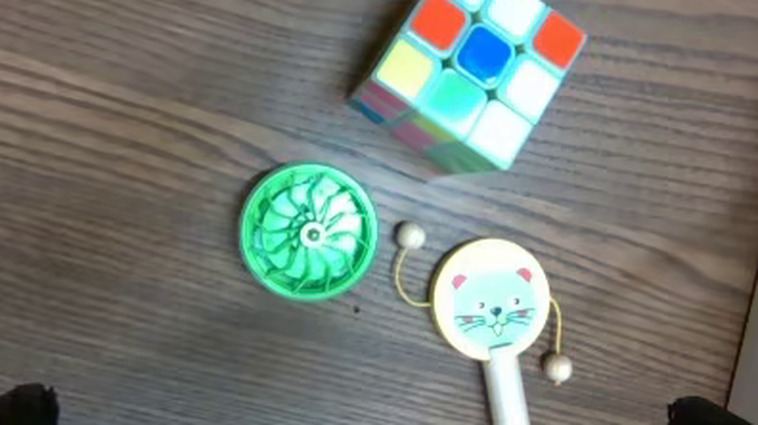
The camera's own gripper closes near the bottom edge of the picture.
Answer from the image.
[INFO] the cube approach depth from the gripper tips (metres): 0.130
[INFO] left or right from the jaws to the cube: right
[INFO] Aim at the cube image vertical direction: up
